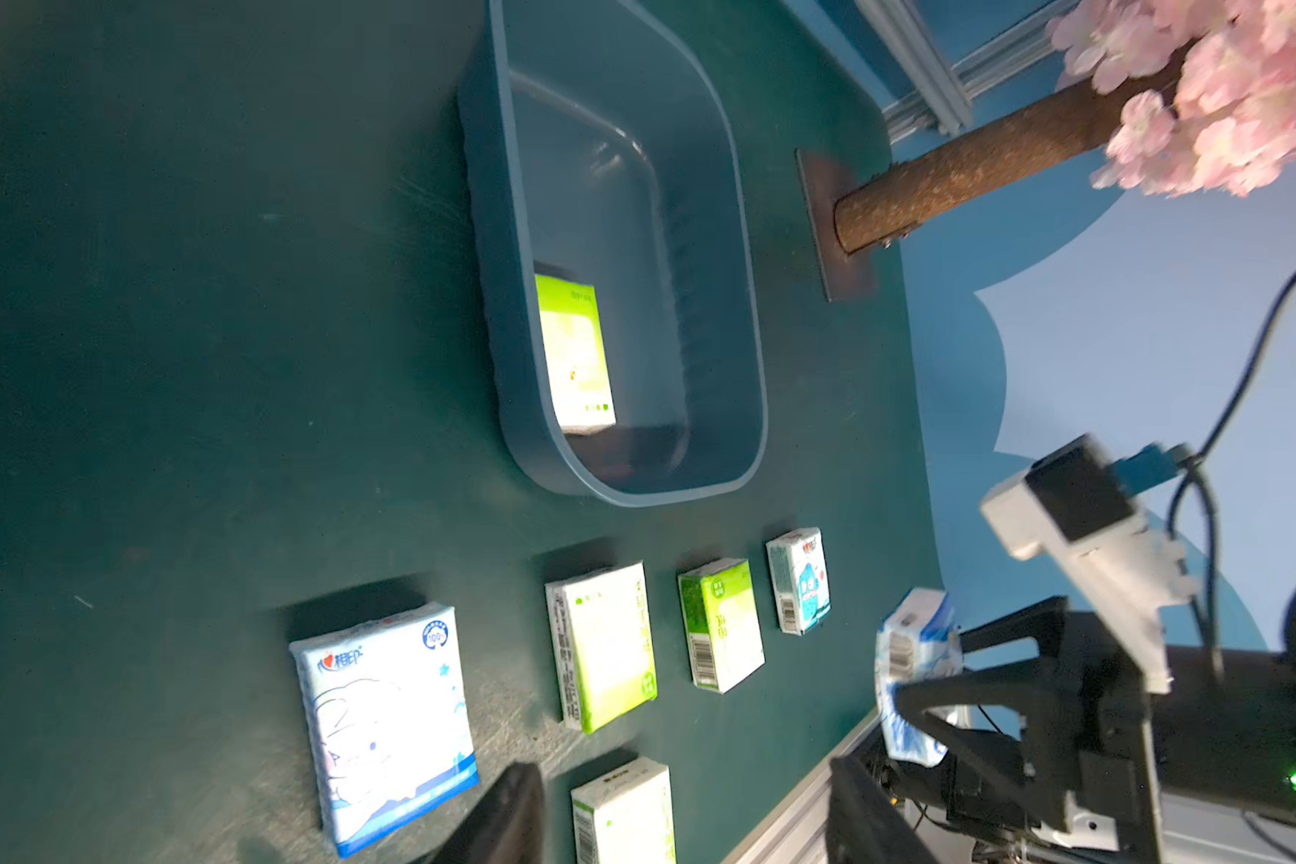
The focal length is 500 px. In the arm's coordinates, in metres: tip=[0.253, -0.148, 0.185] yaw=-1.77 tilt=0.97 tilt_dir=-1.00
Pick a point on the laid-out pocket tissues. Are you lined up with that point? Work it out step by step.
Laid-out pocket tissues: pixel (383, 718)
Spot straight below the gripper: (418, 660)
Offset right in the image ≈ -0.011 m
Offset up in the image ≈ -0.018 m
Image right, in the arm's axes = (cos(yaw), sin(yaw)) = (cos(-1.77), sin(-1.77)) = (-0.198, -0.980)
Image up, in the arm's axes = (-sin(yaw), cos(yaw)) = (0.980, -0.198)
Move = offset right * image right + offset up * image up = -0.011 * (-0.198, -0.980) + (-0.018) * (0.980, -0.198) = (-0.015, 0.014) m
New position = tip + move = (0.253, -0.148) + (-0.015, 0.014) = (0.238, -0.134) m
Distance to move = sqrt((-0.015)^2 + 0.014^2) = 0.021 m
Lined up (within 0.02 m)? 0.021 >= 0.02, so no
